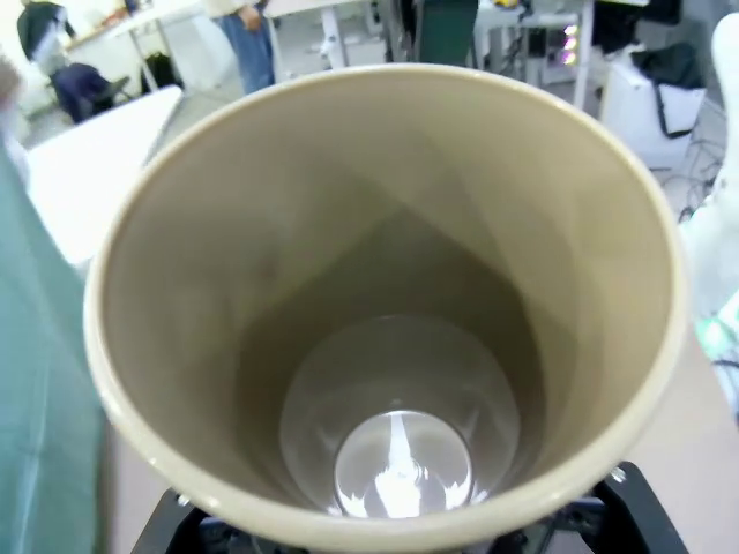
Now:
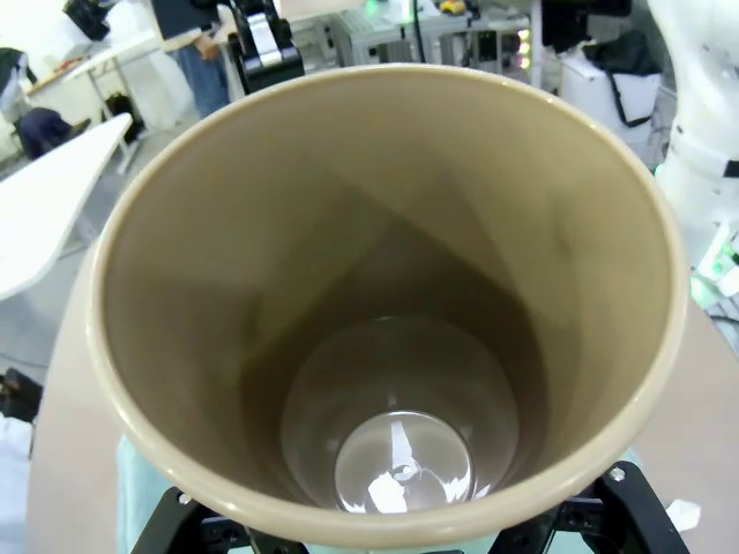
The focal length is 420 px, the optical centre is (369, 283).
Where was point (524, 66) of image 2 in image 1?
[569, 63]
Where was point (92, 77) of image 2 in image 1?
[134, 37]
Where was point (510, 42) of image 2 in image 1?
[557, 37]
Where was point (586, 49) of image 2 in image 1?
[634, 55]
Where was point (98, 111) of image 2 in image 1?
[137, 69]
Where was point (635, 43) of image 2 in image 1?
[683, 55]
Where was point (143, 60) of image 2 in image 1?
[187, 23]
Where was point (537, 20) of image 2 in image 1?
[588, 21]
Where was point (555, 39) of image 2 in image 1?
[603, 40]
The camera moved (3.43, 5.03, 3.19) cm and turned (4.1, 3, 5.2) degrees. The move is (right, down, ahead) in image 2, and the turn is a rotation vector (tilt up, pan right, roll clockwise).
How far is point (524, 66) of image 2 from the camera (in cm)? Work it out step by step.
In image 1: (569, 63)
Lens distortion: too large to triangulate
Estimated depth ≈ 244.6 cm
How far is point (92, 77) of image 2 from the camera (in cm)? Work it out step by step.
In image 1: (134, 37)
Lens distortion: too large to triangulate
Estimated depth ≈ 259.2 cm
